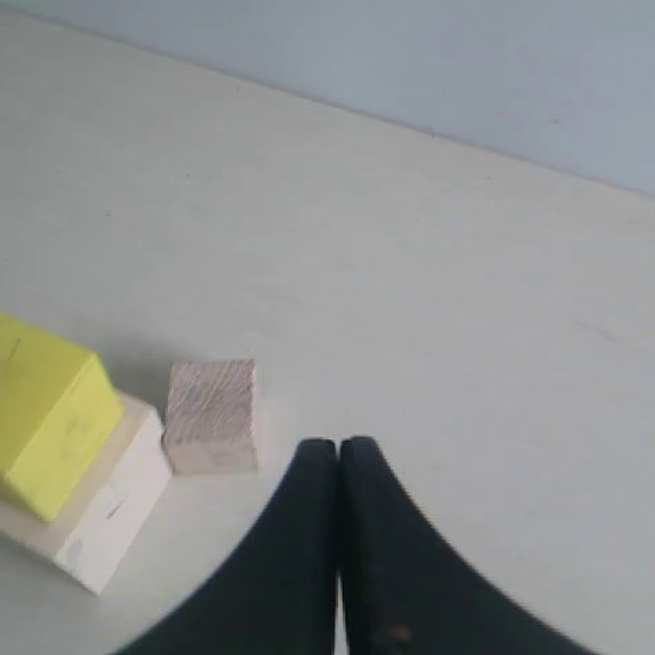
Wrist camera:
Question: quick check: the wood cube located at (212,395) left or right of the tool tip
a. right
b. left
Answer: b

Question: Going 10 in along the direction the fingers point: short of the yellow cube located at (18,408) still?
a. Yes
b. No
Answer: b

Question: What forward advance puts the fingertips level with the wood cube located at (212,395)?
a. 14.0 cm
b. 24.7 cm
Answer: b

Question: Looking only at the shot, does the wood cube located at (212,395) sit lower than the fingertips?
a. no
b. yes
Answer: a

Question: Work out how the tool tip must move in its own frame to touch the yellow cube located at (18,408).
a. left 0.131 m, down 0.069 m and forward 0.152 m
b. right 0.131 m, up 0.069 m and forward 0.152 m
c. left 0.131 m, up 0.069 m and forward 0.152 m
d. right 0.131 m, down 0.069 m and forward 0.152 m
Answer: a

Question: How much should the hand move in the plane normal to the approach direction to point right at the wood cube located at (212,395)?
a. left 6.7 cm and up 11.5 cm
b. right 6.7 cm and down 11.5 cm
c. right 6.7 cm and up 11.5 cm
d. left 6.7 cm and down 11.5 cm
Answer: d

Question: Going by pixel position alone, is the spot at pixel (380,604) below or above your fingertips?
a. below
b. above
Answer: a

